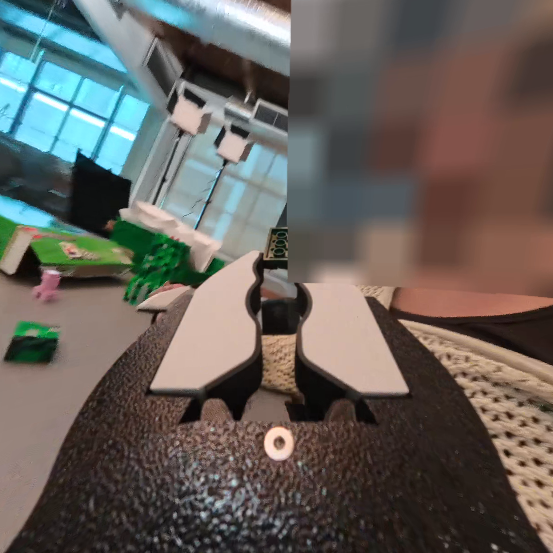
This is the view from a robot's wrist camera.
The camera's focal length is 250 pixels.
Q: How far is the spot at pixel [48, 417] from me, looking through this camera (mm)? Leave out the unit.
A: 186
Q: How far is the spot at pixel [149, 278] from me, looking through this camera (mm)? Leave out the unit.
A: 487
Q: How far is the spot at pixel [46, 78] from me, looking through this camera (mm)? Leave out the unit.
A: 4336
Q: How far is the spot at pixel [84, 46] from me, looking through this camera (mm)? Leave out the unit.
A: 3516
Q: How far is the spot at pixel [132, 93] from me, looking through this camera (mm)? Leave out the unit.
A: 4253
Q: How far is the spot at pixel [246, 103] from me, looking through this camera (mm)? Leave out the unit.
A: 3780
